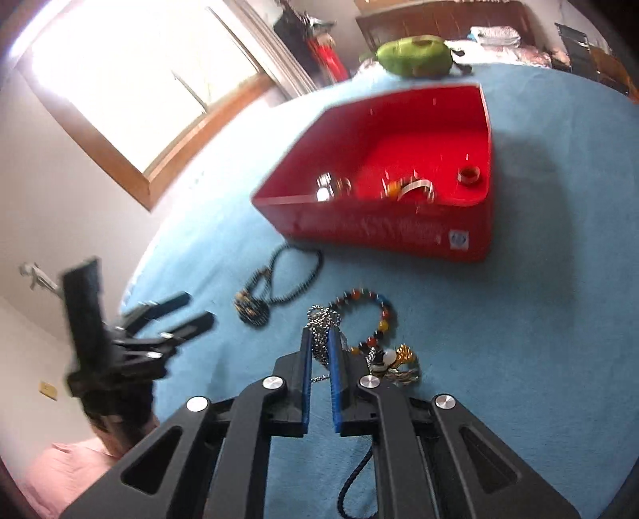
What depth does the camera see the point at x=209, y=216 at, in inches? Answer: About 19.5 in.
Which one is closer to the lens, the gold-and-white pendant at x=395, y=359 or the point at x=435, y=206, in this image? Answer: The point at x=435, y=206.
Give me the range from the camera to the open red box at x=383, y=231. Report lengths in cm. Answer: About 19.3 cm.
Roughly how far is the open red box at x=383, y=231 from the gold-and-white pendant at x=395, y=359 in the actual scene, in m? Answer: About 0.101 m.
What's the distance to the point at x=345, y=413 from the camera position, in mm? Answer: About 67 mm.
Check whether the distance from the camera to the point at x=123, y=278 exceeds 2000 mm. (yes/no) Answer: No.
